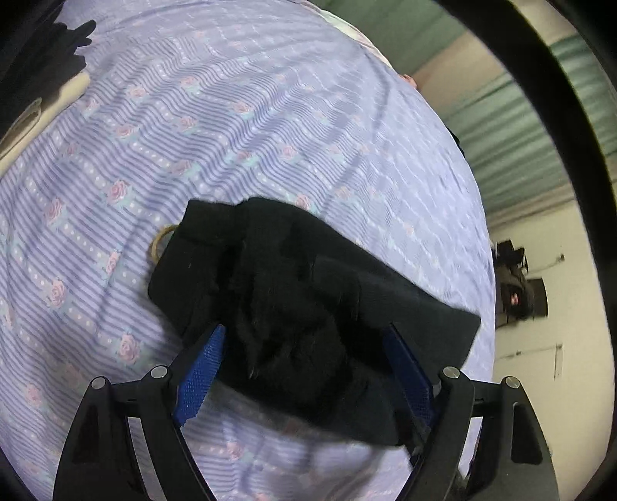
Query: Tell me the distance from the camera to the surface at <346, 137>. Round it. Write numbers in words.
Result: thirty-one centimetres
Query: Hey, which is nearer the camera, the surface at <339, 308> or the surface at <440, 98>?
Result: the surface at <339, 308>
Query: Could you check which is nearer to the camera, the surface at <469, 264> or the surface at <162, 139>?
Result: the surface at <162, 139>
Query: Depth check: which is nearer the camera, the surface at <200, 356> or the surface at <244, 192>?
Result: the surface at <200, 356>
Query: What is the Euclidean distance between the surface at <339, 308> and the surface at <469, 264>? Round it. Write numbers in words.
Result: fifty-six centimetres
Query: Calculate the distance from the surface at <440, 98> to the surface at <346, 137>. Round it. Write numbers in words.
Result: one hundred eighty-four centimetres
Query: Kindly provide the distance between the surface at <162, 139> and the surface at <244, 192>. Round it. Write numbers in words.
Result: ten centimetres
